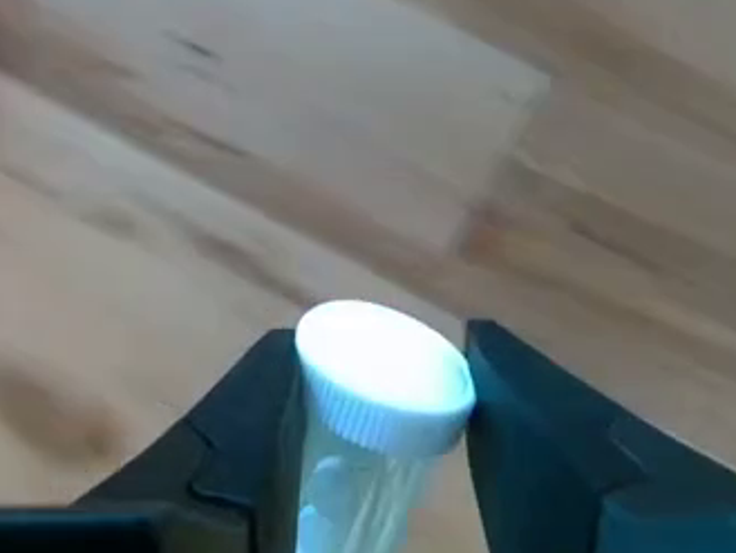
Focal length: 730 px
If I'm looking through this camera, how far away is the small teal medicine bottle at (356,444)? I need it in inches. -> 3.6 in
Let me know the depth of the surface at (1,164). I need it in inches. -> 5.5 in
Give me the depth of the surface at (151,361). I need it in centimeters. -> 14.7 cm
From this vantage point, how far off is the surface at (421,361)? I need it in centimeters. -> 9.7 cm
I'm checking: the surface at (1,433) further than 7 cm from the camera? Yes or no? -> Yes
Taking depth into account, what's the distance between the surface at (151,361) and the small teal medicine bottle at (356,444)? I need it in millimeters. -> 70 mm
